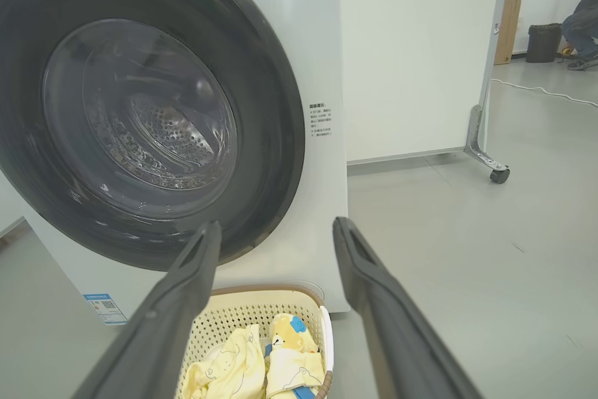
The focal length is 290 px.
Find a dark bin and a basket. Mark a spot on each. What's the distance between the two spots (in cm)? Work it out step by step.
Dark bin: pixel (544, 42), depth ≈ 230.0 cm
Basket: pixel (241, 305), depth ≈ 58.2 cm
Gap in the image plane ≈ 274.6 cm
Depth gap = 230.0 - 58.2 = 171.8 cm
Total distance = sqrt(gap in the image plane^2 + depth gap^2) = sqrt(274.6^2 + 171.8^2) = 323.9 cm
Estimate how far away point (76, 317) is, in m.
0.751
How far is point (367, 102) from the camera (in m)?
1.041
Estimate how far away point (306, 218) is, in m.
0.490
